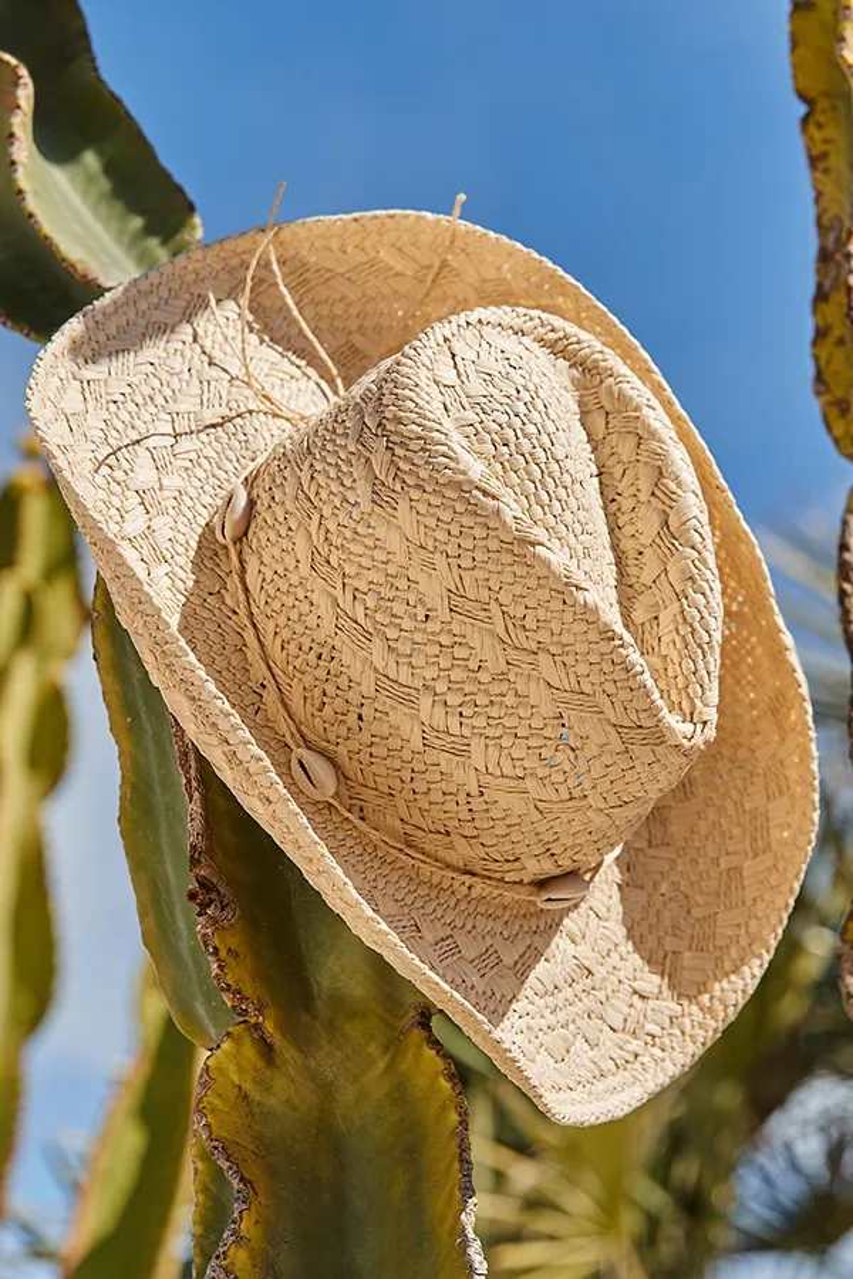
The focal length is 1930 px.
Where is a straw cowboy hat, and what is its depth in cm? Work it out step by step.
Location: (455, 625)
Edges: (206, 249), (725, 1023)
Size in pixels = sqrt((725 - 206)^2 + (1023 - 249)^2) = 932 px
Actual size: about 32.1 cm
Depth = focal length * actual size / size in pixels = 1930 * 32.1 / 932 = 66.5 cm
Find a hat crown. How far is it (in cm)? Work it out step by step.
Location: (491, 594)
Edges: (448, 321), (538, 876)
Size in pixels = sqrt((538 - 448)^2 + (876 - 321)^2) = 562 px
Actual size: about 18.7 cm
Depth = focal length * actual size / size in pixels = 1930 * 18.7 / 562 = 64.2 cm
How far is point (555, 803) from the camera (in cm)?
65.2
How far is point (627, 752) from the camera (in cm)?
64.5
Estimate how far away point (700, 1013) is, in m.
0.727
